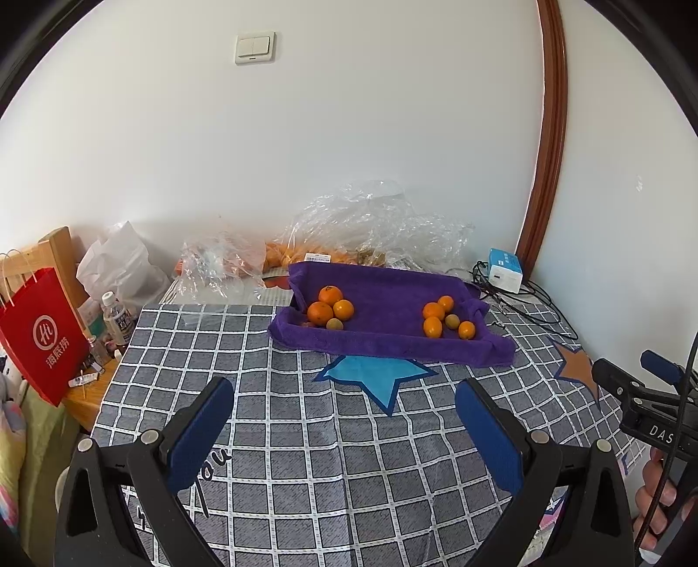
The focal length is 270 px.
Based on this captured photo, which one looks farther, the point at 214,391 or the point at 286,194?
the point at 286,194

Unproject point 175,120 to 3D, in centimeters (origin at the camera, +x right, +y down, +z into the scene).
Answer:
(-40.4, -43.5, 43.3)

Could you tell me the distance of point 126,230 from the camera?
0.435 m

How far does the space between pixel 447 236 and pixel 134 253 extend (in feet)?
2.374

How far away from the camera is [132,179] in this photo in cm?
48.4

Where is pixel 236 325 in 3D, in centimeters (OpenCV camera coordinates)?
(-17.5, 3.7, 40.8)

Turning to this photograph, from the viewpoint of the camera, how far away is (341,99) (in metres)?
0.473

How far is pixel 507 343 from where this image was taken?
37.9 centimetres

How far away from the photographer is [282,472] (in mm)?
231

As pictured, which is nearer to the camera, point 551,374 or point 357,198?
point 551,374

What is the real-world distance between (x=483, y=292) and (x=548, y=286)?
0.282 meters

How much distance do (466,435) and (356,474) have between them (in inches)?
5.72

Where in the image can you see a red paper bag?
[39, 336]

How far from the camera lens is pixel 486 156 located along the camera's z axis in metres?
0.563

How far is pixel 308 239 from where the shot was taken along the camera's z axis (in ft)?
1.902

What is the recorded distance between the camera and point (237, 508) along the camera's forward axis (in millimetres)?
191

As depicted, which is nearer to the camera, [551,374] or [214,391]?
[214,391]

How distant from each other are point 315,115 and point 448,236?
1.343 ft

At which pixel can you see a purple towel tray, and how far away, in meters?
(384, 300), 0.501 meters
